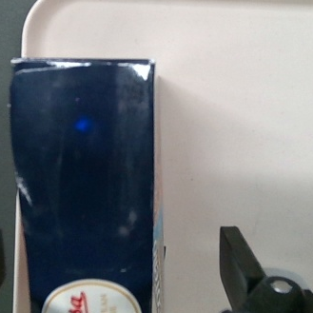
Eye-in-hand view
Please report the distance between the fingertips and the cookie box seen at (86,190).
4.0 cm.

